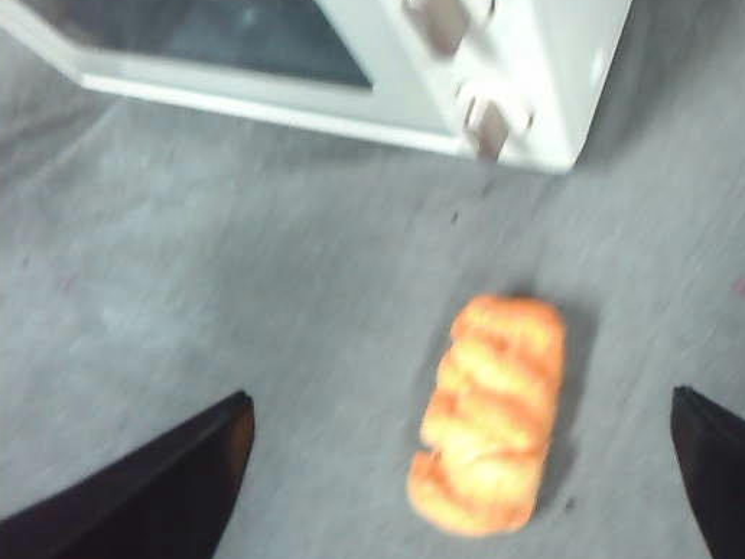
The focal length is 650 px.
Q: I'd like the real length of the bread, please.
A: 11.0 cm
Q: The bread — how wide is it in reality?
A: 5.9 cm
